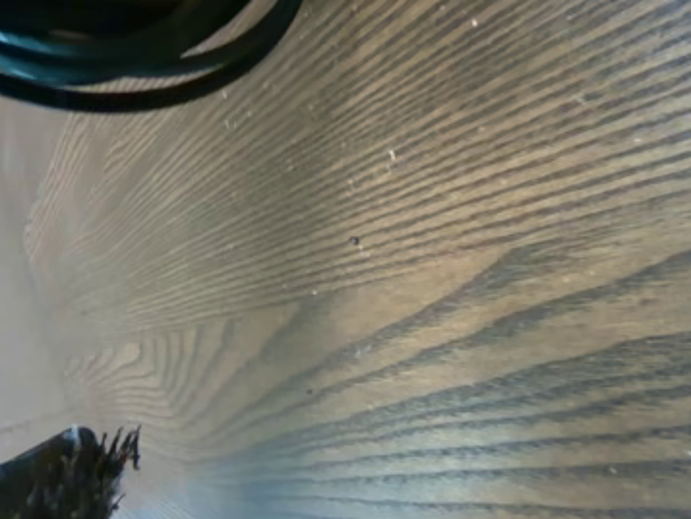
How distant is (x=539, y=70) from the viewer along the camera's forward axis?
0.372ft

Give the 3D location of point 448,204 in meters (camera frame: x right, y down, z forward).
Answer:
(0.024, -0.013, 0.144)

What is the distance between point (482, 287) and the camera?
0.463 ft

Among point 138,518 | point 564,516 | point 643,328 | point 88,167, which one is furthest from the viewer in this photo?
point 138,518

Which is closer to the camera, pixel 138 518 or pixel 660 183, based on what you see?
pixel 660 183

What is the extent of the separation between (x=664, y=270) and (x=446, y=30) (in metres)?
0.07

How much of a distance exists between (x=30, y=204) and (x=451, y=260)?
665mm

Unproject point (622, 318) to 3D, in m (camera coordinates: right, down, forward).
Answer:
(0.051, 0.011, 0.111)

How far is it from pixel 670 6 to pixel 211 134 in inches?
7.47

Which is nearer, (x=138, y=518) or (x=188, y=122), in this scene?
(x=188, y=122)

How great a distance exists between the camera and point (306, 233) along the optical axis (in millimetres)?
205

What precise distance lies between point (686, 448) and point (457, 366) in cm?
6.0

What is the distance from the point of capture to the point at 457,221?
0.14 metres

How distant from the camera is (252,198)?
0.23 metres

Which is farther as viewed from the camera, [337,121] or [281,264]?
[281,264]

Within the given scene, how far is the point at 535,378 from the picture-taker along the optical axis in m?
0.13

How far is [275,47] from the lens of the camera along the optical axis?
0.19m

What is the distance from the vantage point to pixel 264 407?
274mm

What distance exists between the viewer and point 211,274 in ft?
0.94

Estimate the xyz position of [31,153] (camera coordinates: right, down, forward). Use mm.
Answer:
(-287, -99, 621)

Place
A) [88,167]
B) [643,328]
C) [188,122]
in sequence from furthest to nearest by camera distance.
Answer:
1. [88,167]
2. [188,122]
3. [643,328]

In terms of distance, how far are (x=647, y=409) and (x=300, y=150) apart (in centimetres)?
12.6

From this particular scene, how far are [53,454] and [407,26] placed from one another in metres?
0.11
